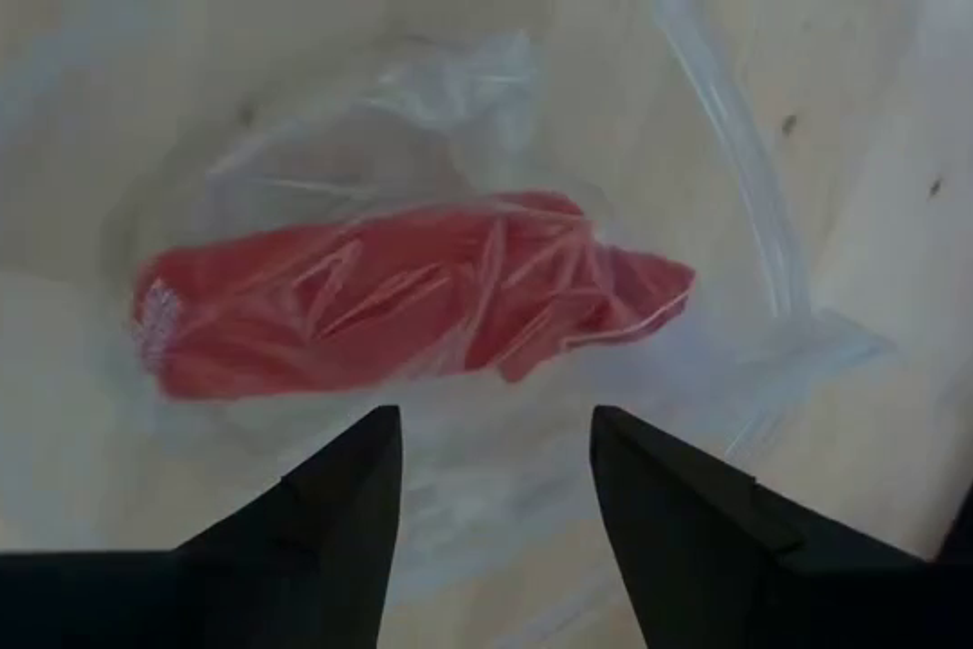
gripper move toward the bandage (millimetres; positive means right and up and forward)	-22, 6, 60
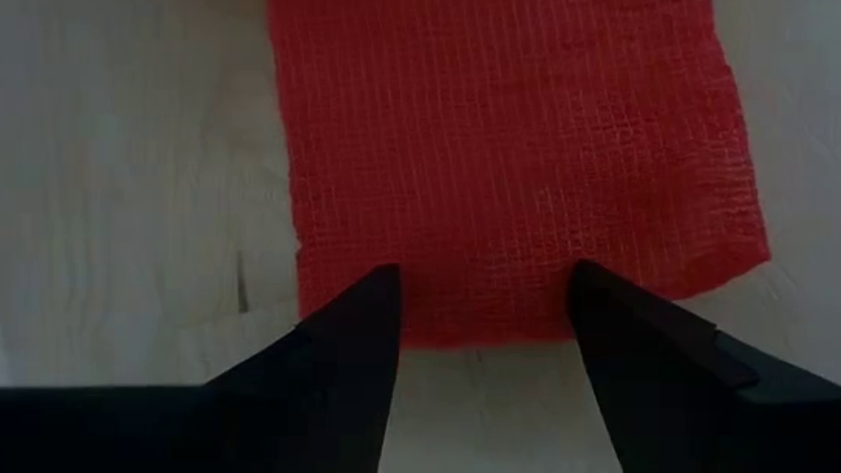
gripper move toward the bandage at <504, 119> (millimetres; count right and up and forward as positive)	3, 33, 12
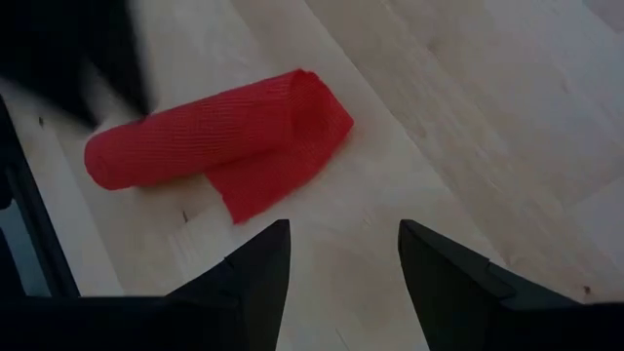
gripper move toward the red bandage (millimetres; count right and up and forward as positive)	-68, 13, 83
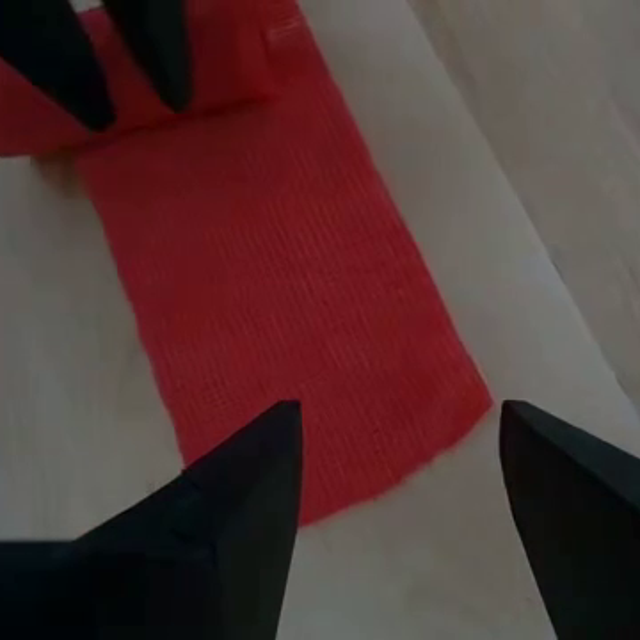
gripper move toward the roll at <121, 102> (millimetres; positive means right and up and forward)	-86, 57, 108
